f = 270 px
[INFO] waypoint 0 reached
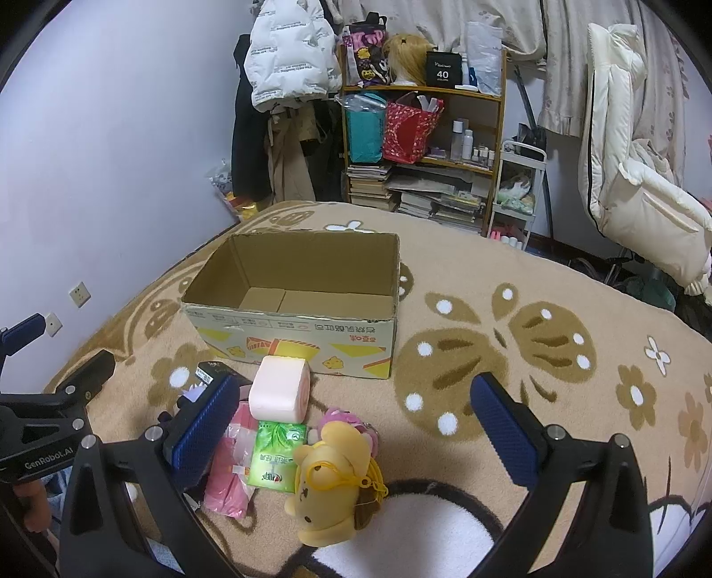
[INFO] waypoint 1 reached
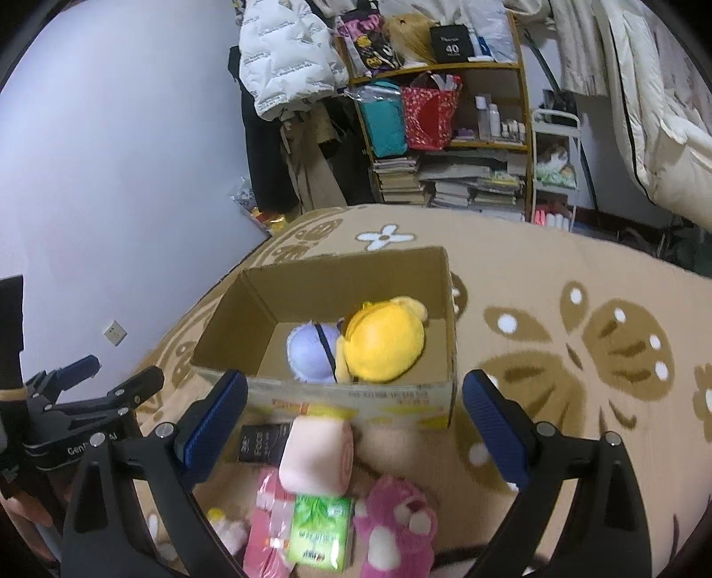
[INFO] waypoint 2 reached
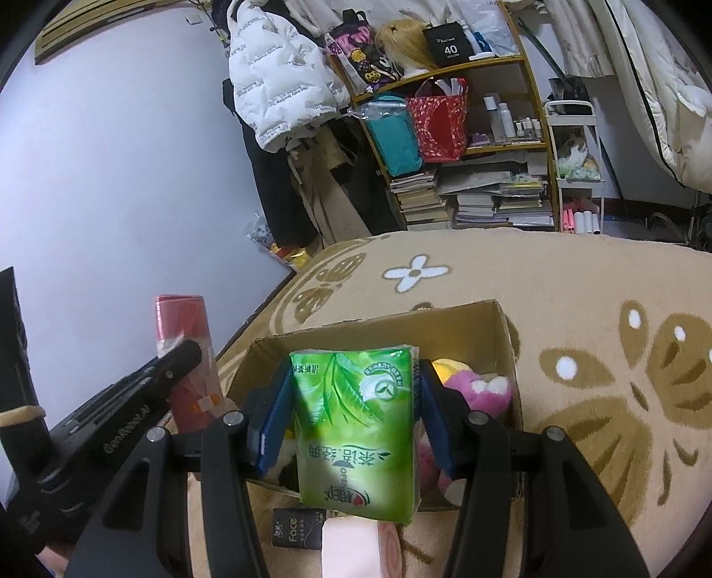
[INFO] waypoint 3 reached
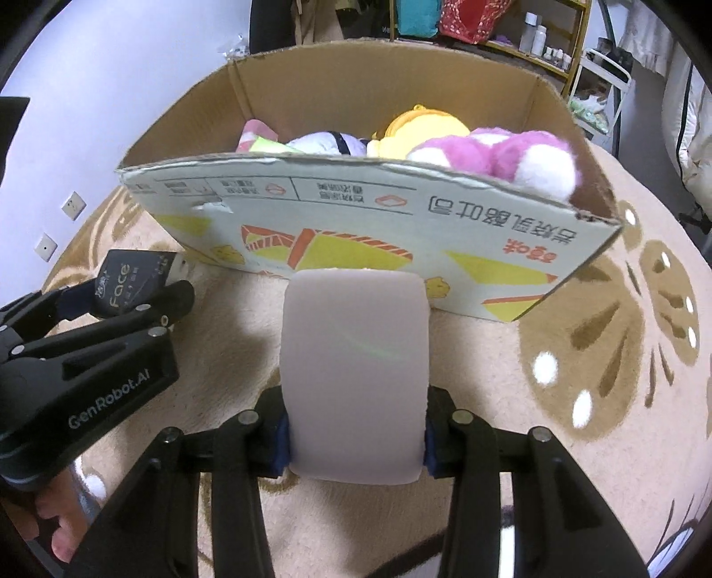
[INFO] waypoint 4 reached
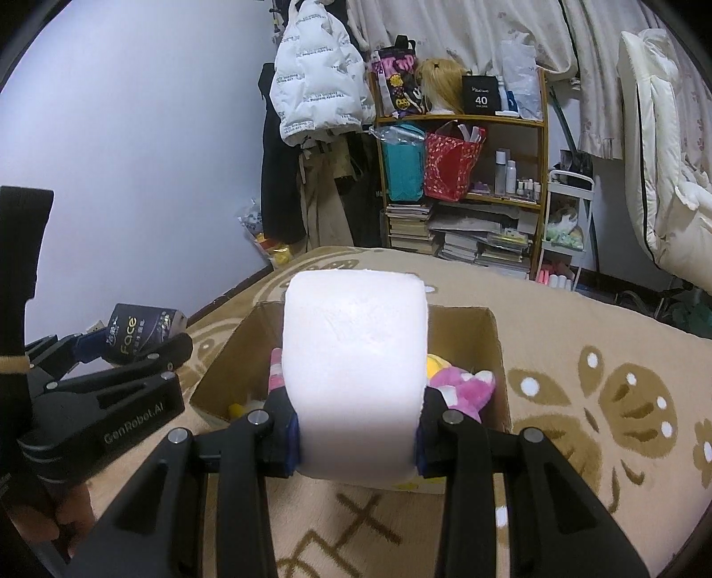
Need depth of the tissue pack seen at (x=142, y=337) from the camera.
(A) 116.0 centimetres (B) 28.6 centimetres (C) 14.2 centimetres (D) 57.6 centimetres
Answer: C
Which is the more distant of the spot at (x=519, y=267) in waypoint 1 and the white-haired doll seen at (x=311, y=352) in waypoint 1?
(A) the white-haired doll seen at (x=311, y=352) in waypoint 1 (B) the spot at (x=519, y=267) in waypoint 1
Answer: B
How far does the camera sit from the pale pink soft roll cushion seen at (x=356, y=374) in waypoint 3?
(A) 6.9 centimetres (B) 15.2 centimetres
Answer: A
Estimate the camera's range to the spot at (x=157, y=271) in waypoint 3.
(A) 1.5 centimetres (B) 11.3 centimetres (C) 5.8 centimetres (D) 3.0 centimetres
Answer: B
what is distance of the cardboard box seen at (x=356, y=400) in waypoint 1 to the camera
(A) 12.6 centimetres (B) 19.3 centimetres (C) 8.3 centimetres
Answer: B
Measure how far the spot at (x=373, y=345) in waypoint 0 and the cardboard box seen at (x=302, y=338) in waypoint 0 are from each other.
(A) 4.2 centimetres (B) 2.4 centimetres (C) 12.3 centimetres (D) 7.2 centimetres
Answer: D
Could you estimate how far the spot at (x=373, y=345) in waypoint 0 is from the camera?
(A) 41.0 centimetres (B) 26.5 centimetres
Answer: B
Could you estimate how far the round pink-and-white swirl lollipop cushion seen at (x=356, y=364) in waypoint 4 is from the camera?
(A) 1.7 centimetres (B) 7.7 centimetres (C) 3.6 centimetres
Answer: B
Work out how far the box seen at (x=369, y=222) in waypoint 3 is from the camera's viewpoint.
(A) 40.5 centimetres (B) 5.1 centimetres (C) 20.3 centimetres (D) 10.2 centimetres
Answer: D
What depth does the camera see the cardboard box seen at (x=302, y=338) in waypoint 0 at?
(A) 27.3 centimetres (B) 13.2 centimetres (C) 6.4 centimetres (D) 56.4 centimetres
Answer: A
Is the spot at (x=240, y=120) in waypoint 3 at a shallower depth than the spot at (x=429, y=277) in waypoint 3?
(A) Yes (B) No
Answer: B
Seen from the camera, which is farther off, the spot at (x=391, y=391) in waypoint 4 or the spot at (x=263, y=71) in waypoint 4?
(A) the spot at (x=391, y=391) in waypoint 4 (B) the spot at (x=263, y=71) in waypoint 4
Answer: B
